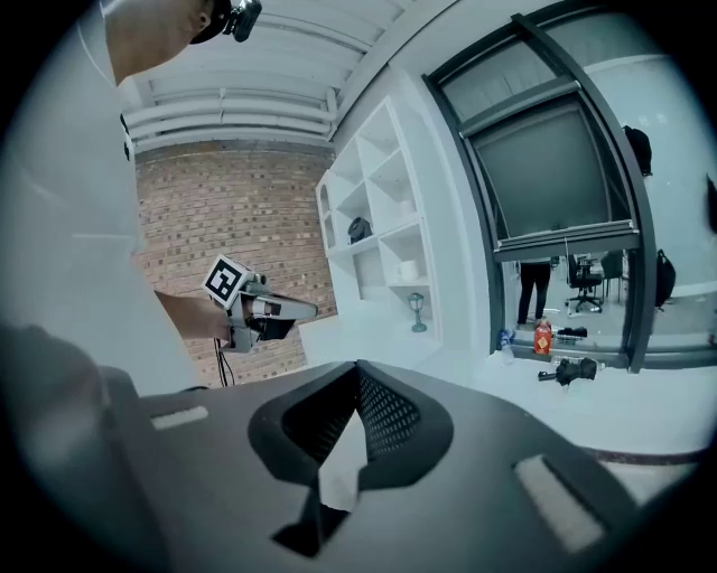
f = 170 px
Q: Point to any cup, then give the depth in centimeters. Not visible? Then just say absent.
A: <409, 271>, 81.8 cm
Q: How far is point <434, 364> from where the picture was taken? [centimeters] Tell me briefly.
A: 57.8 cm from the camera.
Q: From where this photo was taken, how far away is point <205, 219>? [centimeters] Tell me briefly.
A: 102.8 cm or so.
